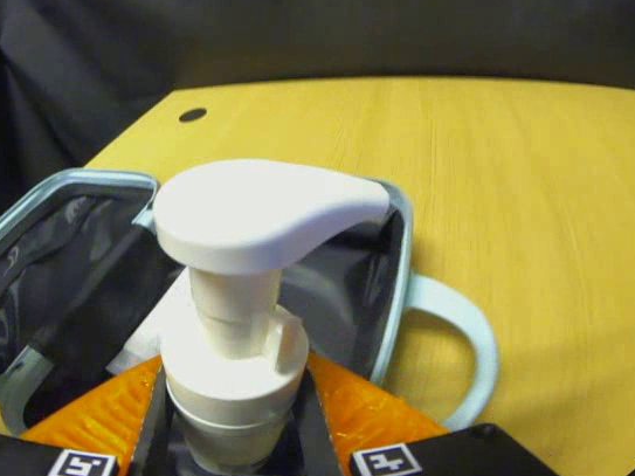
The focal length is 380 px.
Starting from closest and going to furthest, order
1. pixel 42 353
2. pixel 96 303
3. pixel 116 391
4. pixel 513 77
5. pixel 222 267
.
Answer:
pixel 222 267 < pixel 116 391 < pixel 42 353 < pixel 96 303 < pixel 513 77

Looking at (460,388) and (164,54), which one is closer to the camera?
(460,388)

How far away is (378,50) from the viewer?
0.577m

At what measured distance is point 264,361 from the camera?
10.5cm

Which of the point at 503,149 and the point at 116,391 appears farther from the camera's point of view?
the point at 503,149

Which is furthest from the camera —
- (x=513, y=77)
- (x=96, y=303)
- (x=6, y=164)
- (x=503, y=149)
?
(x=6, y=164)

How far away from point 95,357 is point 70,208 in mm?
243

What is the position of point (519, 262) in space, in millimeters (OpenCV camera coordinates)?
(197, 32, 323)

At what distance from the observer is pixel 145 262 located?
0.985 ft

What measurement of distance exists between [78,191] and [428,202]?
419 millimetres

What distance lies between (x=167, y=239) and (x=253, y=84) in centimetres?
69.3

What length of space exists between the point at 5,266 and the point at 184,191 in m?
0.432

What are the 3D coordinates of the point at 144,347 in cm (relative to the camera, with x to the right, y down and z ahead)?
(-13.8, 10.9, 27.7)

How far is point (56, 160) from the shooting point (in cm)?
76.7

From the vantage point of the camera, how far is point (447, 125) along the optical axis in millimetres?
498

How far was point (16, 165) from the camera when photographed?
76.3 centimetres

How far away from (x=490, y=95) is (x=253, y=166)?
61.2cm

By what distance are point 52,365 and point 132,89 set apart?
2.386 feet

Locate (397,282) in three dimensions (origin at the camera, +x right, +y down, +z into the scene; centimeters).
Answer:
(5.4, 3.4, 24.5)

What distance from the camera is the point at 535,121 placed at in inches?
18.98

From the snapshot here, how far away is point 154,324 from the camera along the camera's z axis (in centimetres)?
29.5

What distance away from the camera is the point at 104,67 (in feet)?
2.146

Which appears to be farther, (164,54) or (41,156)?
(41,156)
